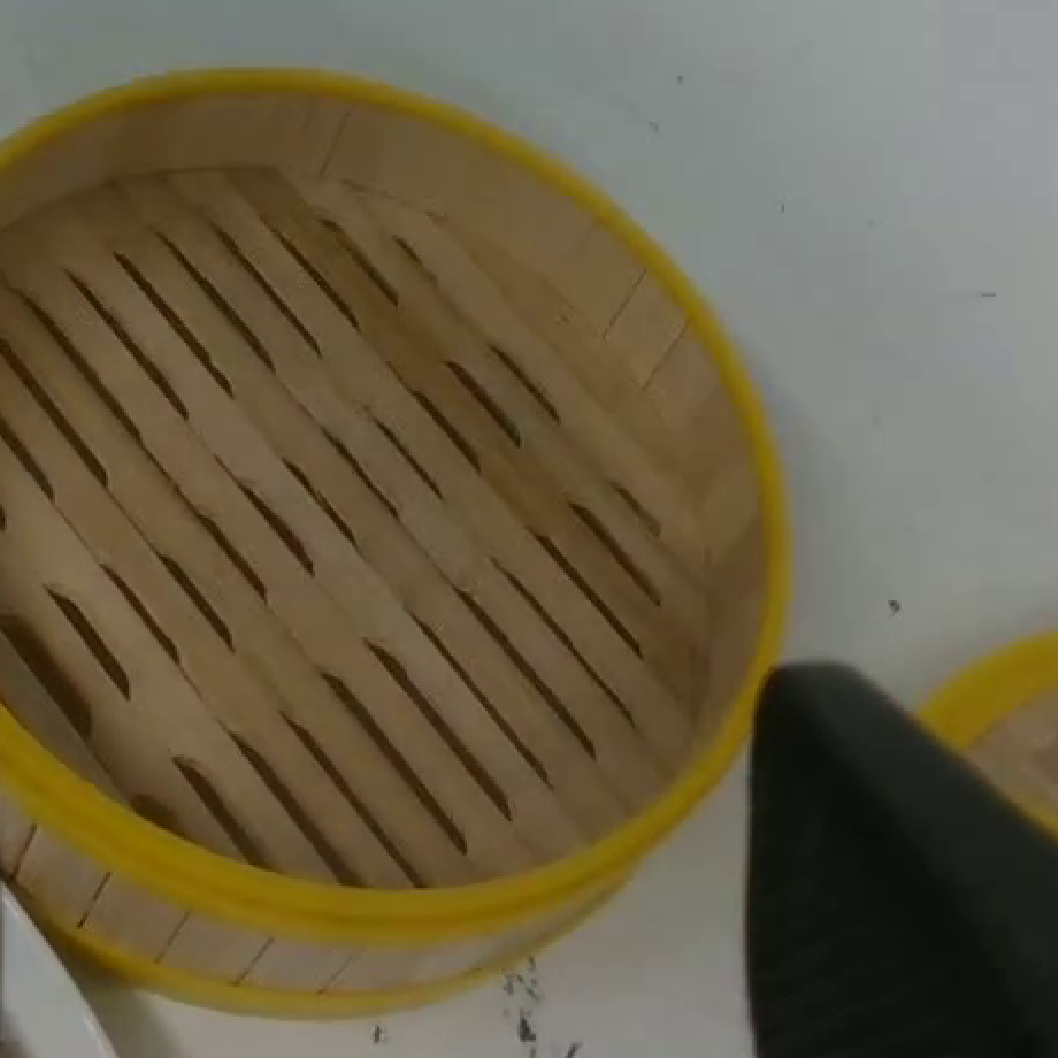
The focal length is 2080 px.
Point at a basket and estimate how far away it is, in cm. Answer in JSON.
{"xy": [307, 484], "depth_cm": 52.1}
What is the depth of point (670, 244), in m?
0.632
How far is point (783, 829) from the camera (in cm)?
11.0
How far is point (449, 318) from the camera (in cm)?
55.9
